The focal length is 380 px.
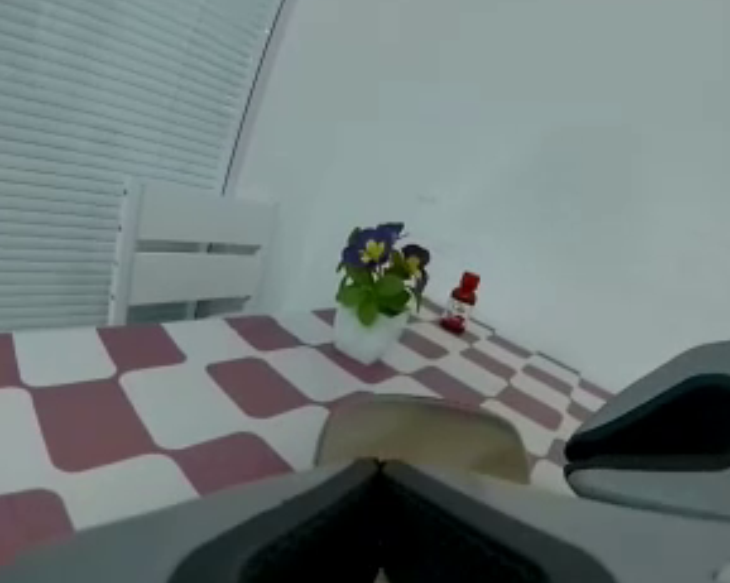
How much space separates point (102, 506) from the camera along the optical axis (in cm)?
16.2

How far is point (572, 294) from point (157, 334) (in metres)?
0.648

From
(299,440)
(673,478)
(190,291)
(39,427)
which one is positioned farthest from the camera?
(190,291)

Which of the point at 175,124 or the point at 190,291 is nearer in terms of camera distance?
the point at 175,124

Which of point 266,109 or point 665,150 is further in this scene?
point 266,109

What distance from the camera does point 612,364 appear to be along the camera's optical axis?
603 millimetres

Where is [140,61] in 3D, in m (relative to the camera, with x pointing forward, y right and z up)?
(0.553, -0.399, 0.401)

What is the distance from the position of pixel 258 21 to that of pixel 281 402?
76.3 centimetres

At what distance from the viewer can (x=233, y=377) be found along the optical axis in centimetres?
31.7

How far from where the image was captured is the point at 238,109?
2.433 feet

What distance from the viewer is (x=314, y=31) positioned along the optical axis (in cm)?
75.9

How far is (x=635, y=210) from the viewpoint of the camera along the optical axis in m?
0.569

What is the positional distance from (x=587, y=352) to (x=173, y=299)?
810 millimetres

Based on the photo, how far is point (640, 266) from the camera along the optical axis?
1.873 ft

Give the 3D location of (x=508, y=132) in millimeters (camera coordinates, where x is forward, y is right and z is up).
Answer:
(681, 281, 311)

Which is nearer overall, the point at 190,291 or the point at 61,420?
the point at 61,420

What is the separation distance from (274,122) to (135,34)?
1.125 feet

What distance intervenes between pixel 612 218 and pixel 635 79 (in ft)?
0.870

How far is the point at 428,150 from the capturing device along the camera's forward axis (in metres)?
0.778

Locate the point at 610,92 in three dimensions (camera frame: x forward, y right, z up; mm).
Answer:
(571, 447, 364)

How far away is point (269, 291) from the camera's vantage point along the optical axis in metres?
1.044

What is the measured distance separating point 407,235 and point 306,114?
0.429m

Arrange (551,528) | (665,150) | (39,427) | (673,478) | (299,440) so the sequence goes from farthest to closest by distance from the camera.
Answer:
1. (665,150)
2. (299,440)
3. (39,427)
4. (673,478)
5. (551,528)
